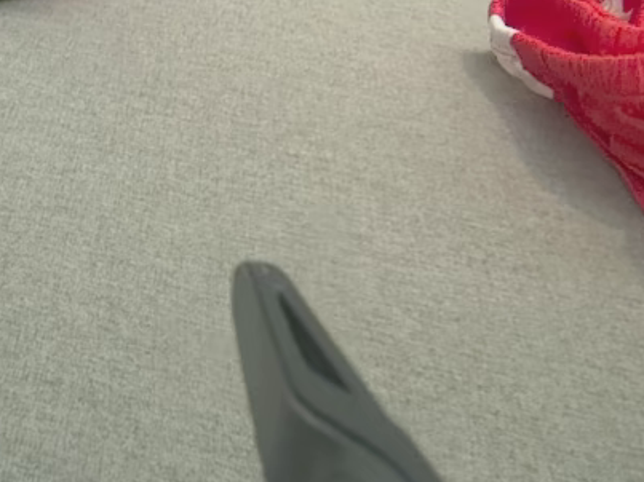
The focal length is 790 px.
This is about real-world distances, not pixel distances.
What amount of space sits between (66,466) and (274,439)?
0.422 feet

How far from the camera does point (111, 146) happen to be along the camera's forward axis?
11.02 inches

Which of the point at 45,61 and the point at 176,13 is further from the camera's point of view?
the point at 176,13

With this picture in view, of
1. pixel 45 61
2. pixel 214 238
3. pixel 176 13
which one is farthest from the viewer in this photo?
pixel 176 13

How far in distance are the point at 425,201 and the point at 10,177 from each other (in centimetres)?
15.2

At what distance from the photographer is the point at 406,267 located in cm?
28.4

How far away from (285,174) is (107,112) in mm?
71

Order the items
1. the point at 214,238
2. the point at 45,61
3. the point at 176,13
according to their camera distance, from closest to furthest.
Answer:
the point at 214,238
the point at 45,61
the point at 176,13

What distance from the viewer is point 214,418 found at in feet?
0.73

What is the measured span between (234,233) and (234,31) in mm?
142

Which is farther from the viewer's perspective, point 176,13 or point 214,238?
point 176,13

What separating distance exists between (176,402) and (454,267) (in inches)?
4.54

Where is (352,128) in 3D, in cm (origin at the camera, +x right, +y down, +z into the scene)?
(1.1, -4.5, 33.4)

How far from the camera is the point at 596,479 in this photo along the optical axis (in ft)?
0.83

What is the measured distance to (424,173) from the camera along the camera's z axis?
0.33m

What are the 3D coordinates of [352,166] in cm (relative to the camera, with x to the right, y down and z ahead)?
(1.0, -2.8, 31.6)

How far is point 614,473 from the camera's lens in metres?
0.26

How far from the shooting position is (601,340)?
291 millimetres

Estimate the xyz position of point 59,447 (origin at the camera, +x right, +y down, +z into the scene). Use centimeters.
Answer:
(-6.7, 5.6, 19.9)

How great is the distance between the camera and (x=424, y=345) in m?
0.26

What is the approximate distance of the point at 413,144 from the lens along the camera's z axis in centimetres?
34.0

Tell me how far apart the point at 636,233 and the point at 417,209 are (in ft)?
0.28
